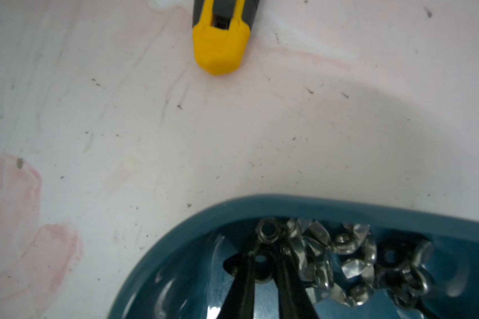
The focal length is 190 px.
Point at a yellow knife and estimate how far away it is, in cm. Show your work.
Location: (220, 37)
Endpoints: (192, 34), (250, 34)
Size in the image = 250 - 192 = 58 px
True size ~ 3.2 cm
Depth = focal length * true size / size in the image = 190 * 3.2 / 58 = 10.5 cm
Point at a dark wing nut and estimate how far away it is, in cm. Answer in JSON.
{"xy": [261, 265], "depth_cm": 10.7}
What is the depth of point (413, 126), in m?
0.12
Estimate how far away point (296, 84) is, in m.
0.12
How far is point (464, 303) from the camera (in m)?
0.10
